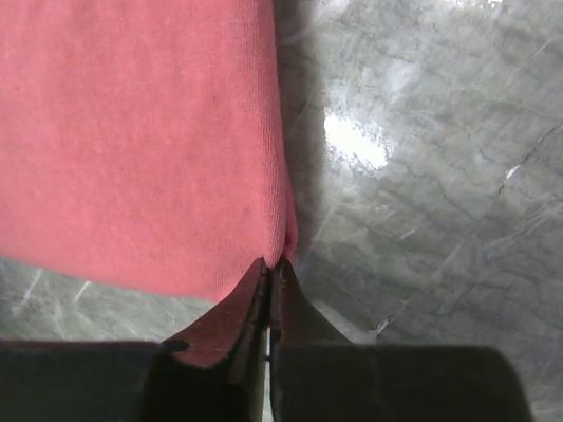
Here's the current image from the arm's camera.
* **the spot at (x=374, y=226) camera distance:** 13.2 centimeters.
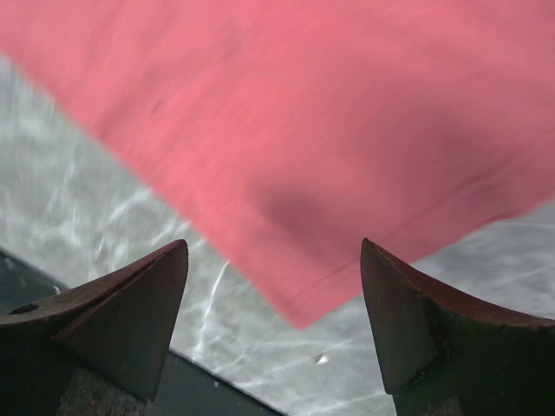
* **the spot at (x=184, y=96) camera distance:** 17.5 centimeters.
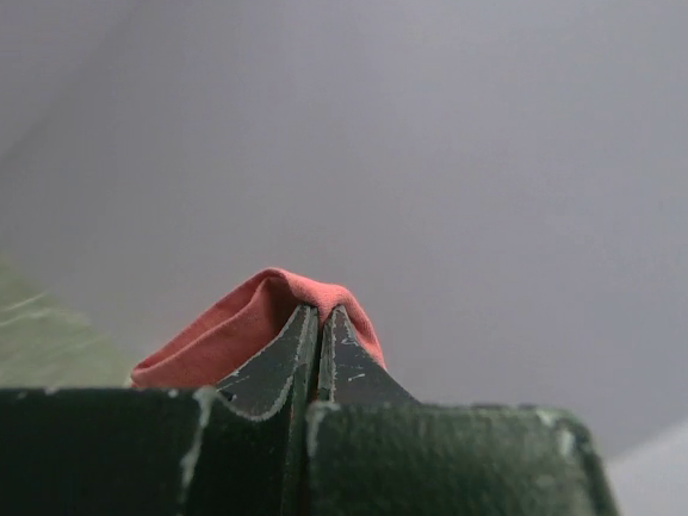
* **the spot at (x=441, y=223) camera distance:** 73.3 centimeters.
